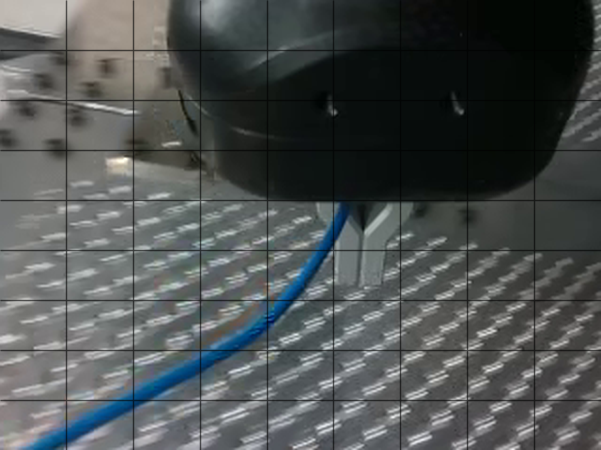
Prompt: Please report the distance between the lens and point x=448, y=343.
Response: 27.6cm

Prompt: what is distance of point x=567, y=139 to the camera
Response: 43.0cm

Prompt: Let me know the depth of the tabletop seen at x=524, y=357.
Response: 27.9cm

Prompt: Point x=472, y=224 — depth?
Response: 34.2cm

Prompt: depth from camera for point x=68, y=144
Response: 33.2cm

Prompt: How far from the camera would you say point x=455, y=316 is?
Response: 29.0cm

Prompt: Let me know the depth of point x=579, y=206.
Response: 37.3cm

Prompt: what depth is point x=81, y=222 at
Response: 29.3cm

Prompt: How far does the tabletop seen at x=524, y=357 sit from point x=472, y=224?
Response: 9.2cm

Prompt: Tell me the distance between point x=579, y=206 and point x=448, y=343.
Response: 16.4cm

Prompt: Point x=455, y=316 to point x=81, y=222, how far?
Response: 19.6cm

